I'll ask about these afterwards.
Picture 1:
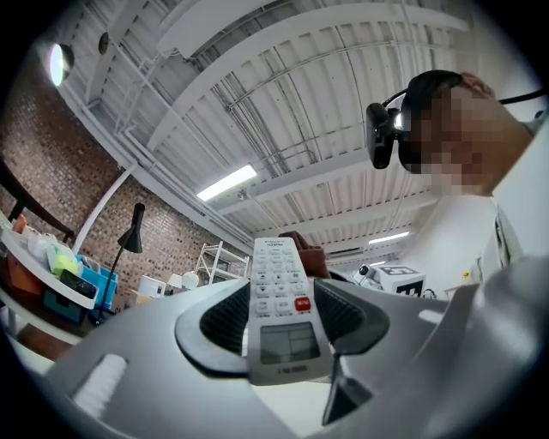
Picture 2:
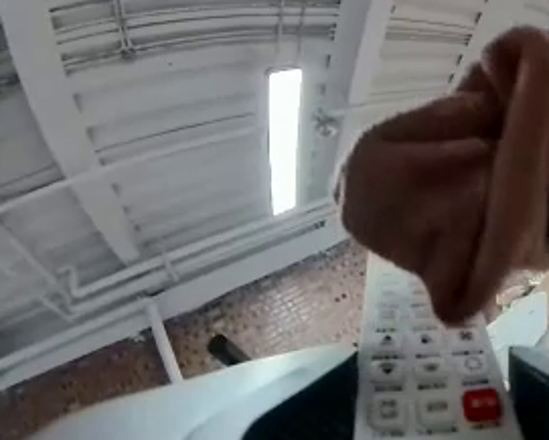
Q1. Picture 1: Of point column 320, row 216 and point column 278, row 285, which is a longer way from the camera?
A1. Point column 320, row 216

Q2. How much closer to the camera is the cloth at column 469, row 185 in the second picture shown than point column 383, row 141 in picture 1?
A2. 0.1 meters

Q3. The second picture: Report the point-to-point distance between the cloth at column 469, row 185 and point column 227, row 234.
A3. 2.7 meters

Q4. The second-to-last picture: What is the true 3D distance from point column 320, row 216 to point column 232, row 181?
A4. 2.3 meters

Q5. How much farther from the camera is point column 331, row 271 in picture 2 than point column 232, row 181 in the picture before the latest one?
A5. 1.3 meters

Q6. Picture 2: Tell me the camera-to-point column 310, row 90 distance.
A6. 2.4 meters

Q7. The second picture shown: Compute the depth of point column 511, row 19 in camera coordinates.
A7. 1.9 meters

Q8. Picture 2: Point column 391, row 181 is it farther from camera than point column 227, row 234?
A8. No

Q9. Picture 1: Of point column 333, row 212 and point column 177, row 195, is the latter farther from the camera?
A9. No

